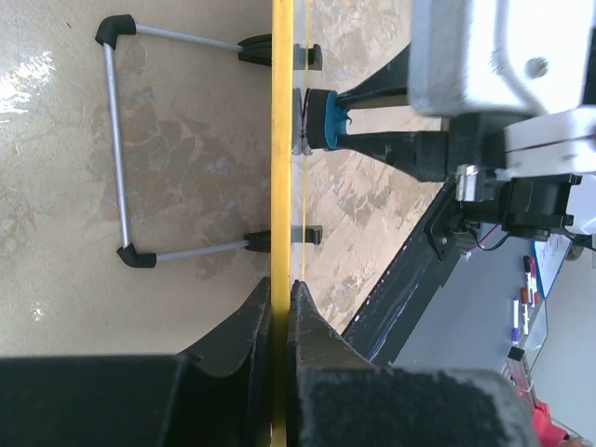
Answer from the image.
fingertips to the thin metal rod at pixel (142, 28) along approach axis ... 16.7cm
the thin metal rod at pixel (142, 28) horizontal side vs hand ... Left
